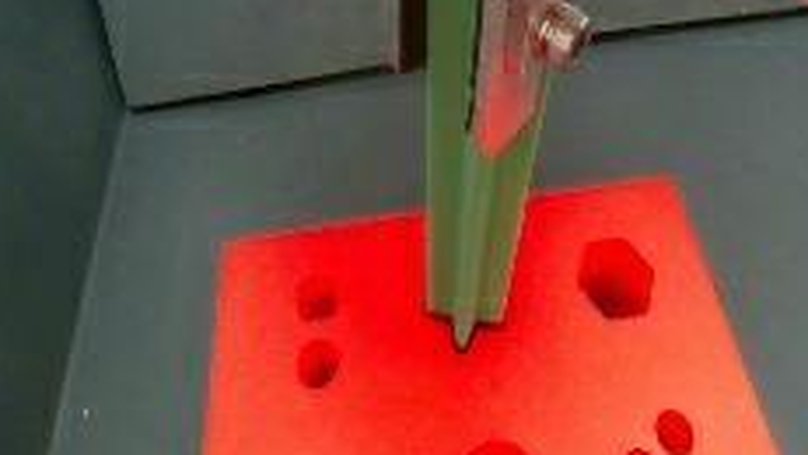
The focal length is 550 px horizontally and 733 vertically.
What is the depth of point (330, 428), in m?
0.23
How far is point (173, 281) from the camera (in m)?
0.32
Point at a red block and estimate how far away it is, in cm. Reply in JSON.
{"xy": [617, 407], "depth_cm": 22.6}
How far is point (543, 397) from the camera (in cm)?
22.9
